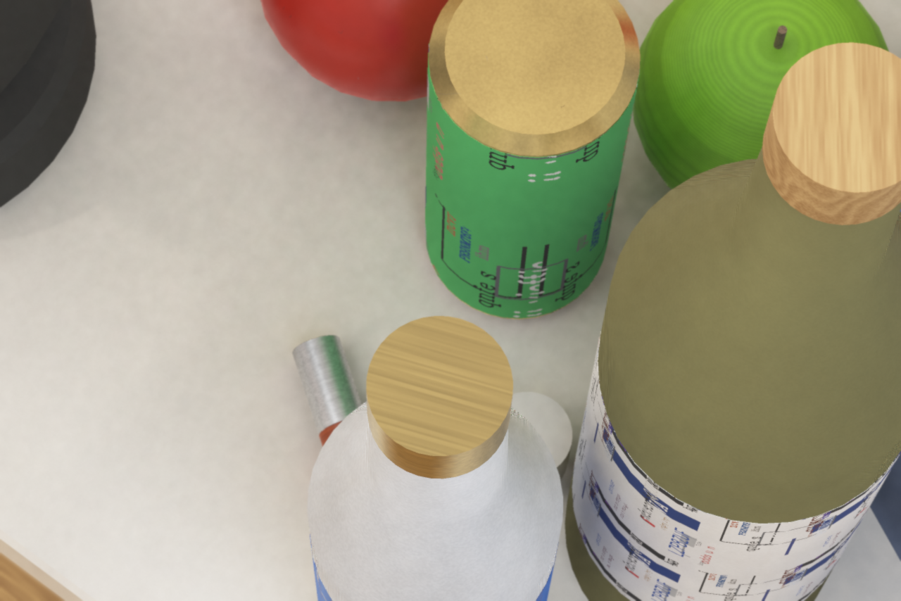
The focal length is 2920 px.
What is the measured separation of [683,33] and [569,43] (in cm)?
9.0

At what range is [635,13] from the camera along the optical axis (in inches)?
34.46

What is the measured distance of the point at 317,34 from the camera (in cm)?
81.5

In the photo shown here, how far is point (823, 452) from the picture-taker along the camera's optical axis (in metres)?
0.63

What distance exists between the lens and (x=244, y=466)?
2.715ft

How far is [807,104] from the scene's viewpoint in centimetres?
54.0

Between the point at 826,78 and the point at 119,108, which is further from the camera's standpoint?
the point at 119,108

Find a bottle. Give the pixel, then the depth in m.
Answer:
[435, 479], 0.608 m

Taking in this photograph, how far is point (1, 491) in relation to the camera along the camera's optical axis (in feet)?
2.70

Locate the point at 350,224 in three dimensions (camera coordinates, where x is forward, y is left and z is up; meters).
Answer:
(0.852, 0.029, 0.022)

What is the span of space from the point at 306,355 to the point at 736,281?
0.25 metres

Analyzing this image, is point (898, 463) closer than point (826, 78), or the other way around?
point (826, 78)

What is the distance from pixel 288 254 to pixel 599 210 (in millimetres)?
111

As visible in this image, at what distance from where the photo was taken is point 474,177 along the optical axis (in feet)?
2.44

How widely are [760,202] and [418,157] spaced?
0.30 metres

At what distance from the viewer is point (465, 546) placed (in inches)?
25.49

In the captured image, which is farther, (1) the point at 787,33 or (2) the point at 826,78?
(1) the point at 787,33

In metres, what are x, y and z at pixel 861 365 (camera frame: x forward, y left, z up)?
(0.612, -0.086, -0.014)
